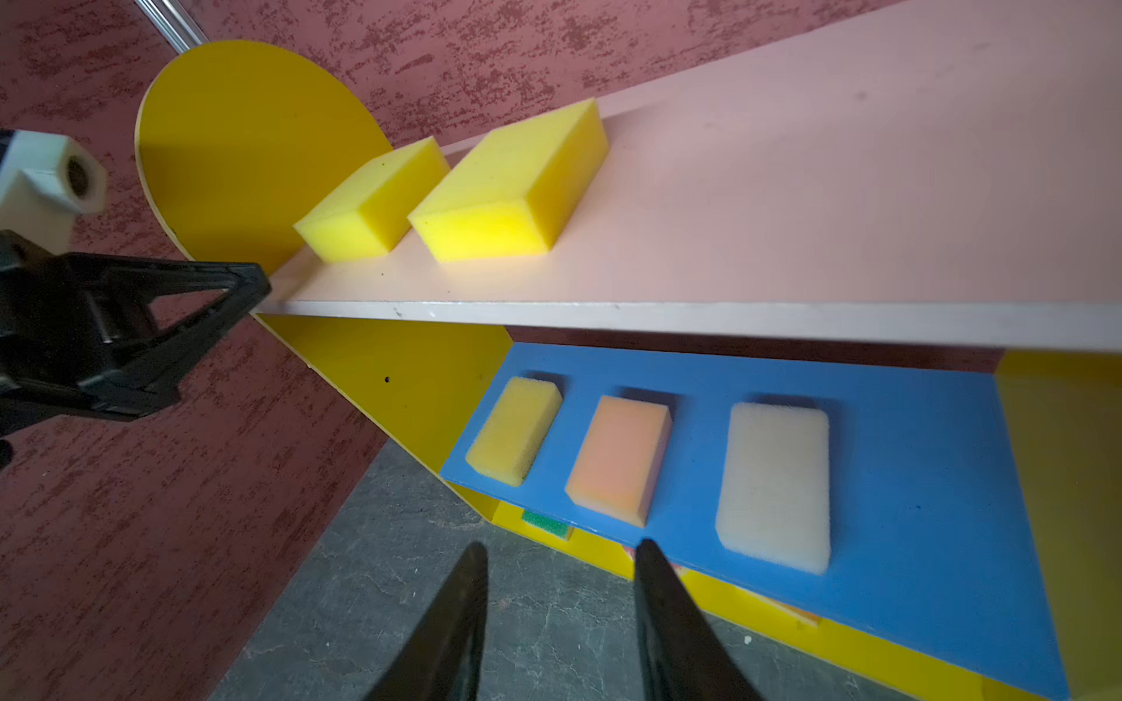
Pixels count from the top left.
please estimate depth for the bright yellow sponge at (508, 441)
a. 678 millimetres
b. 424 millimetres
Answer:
b. 424 millimetres
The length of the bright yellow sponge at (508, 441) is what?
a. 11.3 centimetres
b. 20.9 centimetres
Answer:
a. 11.3 centimetres
